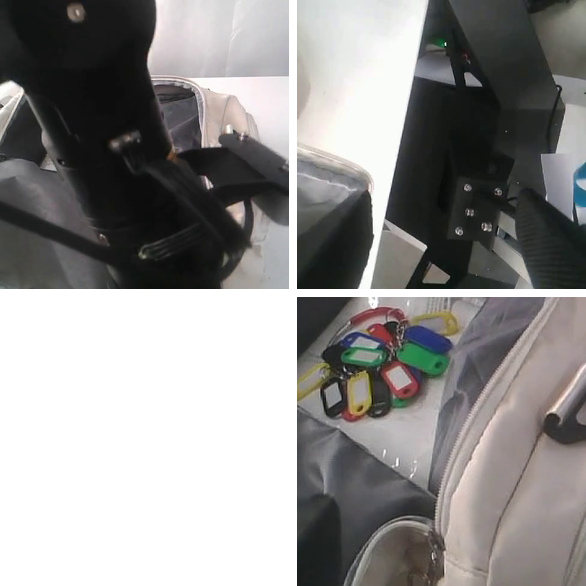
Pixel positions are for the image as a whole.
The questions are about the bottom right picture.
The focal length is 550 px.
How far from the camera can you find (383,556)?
1.005 feet

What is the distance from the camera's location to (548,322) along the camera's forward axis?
12.03 inches

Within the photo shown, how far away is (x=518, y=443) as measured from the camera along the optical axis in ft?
0.893

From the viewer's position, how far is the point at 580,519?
0.265 meters

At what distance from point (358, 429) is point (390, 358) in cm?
7.3

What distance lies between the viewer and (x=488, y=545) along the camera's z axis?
0.840ft

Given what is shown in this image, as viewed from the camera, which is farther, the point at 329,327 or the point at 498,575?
the point at 329,327

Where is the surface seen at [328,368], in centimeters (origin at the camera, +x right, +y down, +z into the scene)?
(-11.2, -7.4, 55.0)

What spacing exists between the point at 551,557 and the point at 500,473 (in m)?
0.046

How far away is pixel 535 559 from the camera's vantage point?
26.2 centimetres

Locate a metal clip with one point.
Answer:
[580, 407]

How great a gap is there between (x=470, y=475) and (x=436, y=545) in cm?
4.2

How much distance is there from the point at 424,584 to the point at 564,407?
12.5 centimetres

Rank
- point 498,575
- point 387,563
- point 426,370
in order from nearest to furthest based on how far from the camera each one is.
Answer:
point 498,575
point 387,563
point 426,370

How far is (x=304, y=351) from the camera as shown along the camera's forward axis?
1.918 feet

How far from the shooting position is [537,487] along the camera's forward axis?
27.1 centimetres

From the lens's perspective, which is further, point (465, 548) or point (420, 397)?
point (420, 397)

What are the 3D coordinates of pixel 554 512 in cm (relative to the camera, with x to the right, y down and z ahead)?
(5.5, 3.5, 26.9)
